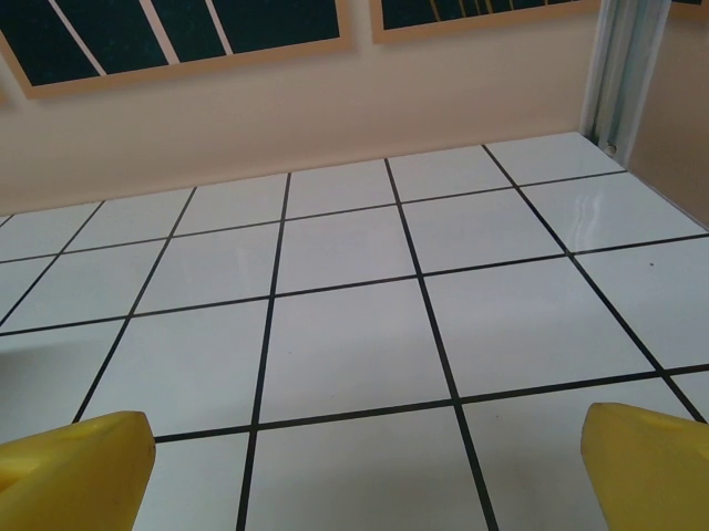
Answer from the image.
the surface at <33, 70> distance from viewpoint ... 42.2 centimeters
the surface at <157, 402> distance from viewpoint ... 23.5 centimeters
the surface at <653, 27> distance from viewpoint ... 39.3 centimeters
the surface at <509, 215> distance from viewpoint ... 33.7 centimeters
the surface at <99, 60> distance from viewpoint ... 42.0 centimeters
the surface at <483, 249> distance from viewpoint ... 30.7 centimeters
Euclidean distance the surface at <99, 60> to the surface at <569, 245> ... 45.3 centimeters
